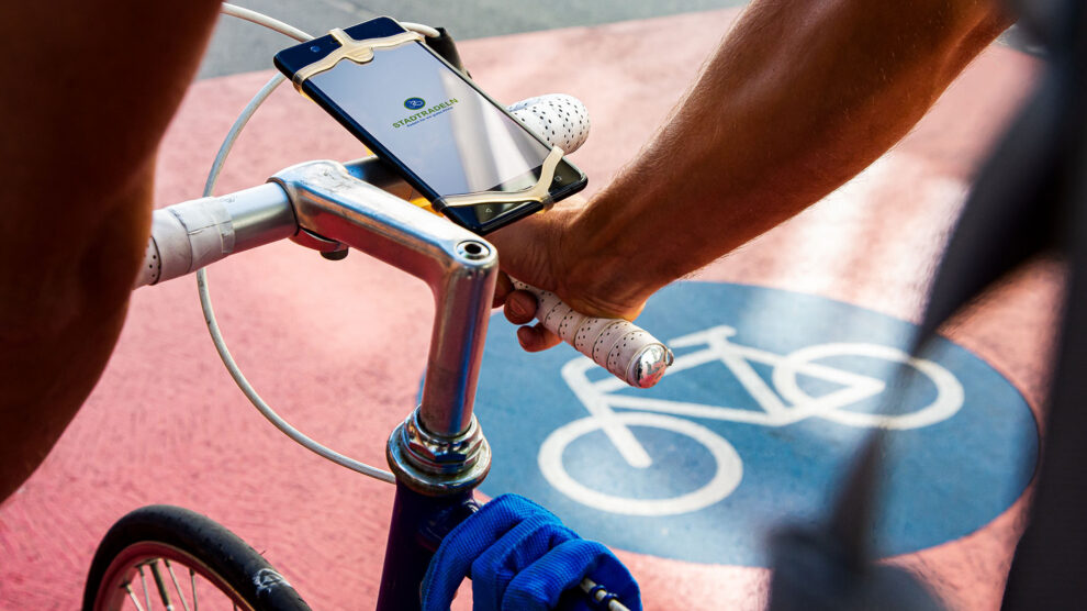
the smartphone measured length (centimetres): 17.1
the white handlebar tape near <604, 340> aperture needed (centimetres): 2.7
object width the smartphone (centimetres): 6.6
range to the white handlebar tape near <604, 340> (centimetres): 88.5
